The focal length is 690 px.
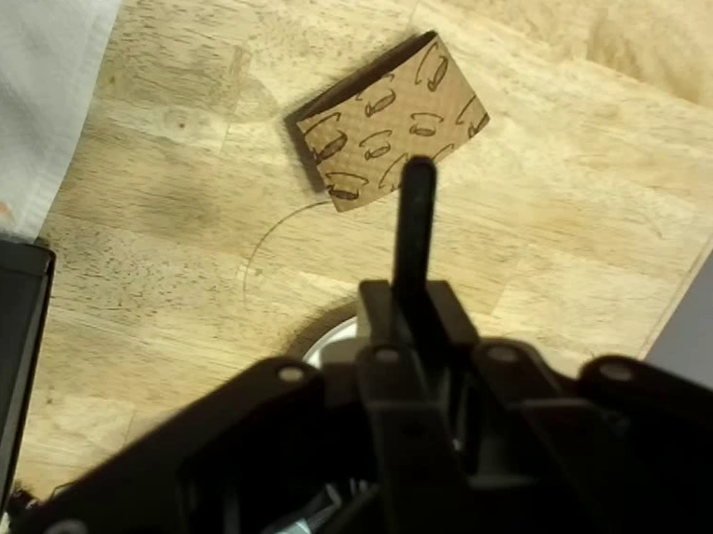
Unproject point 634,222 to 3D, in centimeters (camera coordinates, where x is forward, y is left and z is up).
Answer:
(53.9, -20.7, 3.4)

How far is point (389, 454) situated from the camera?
9.4cm

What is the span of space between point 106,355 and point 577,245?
1.151 ft

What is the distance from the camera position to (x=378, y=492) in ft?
0.287

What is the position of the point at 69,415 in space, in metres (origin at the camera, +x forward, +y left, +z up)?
(0.463, 0.200, -0.104)

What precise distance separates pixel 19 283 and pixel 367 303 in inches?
10.46

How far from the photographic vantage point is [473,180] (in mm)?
477

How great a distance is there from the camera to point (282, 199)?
0.439 m

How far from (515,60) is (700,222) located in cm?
22.1

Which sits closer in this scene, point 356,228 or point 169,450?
point 169,450

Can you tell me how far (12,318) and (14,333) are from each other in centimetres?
1.1

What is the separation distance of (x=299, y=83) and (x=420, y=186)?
0.899 feet

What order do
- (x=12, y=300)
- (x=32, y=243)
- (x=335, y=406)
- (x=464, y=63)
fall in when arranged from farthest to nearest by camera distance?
(x=464, y=63)
(x=32, y=243)
(x=12, y=300)
(x=335, y=406)

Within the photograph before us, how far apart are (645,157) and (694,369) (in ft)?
3.917

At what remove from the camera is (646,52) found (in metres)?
0.474

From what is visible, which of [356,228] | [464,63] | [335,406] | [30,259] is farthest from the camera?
[356,228]

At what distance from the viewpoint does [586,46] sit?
45.8 cm

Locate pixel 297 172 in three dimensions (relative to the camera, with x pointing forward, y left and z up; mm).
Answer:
(434, 38, 61)

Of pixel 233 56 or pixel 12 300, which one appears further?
pixel 233 56

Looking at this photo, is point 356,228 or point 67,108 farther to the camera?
point 356,228

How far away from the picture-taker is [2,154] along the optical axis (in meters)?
0.372

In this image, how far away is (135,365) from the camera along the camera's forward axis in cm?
46.2

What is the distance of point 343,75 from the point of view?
416mm
